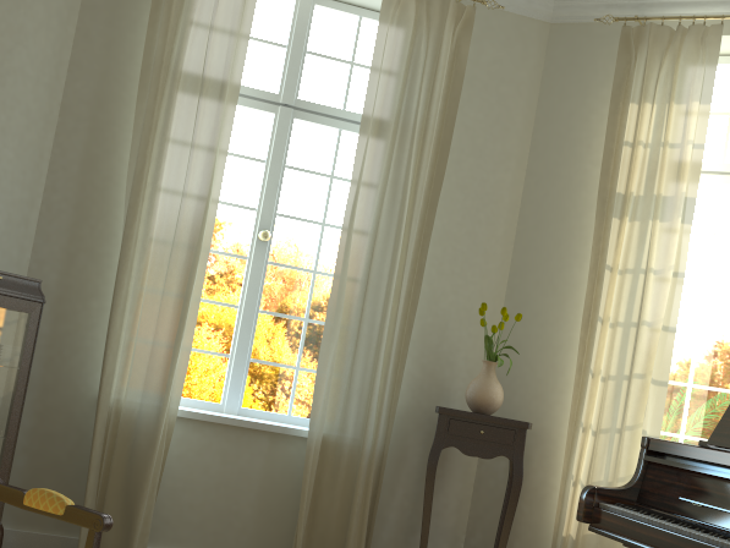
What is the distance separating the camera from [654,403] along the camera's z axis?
225 inches

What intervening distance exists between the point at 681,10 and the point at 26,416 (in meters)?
4.22

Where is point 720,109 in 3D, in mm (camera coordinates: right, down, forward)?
(2044, -944, 6330)

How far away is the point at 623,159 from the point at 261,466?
8.59ft

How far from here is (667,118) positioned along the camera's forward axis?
5.96 meters

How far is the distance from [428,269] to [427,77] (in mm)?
1091

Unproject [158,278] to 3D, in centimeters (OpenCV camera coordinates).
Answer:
(-109, 2, 570)

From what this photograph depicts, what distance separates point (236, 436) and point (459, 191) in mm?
1913

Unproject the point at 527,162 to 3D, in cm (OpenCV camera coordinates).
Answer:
(97, -66, 650)

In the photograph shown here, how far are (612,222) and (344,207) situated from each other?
1561mm

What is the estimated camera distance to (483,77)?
6450mm

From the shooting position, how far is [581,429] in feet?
19.3

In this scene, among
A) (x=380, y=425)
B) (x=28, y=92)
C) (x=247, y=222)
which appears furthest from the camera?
(x=247, y=222)

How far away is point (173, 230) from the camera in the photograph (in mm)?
5730

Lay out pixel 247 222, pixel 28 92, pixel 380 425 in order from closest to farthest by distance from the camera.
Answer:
pixel 28 92 → pixel 380 425 → pixel 247 222

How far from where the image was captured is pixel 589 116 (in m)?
6.36

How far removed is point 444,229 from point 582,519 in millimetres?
2232

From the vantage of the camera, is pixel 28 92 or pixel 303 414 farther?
pixel 303 414

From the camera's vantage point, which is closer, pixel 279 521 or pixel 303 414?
pixel 279 521

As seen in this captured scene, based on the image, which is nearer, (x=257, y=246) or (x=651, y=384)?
(x=651, y=384)

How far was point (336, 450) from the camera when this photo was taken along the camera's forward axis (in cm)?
596

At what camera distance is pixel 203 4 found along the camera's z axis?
19.2ft

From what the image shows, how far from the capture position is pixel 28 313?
4.99m
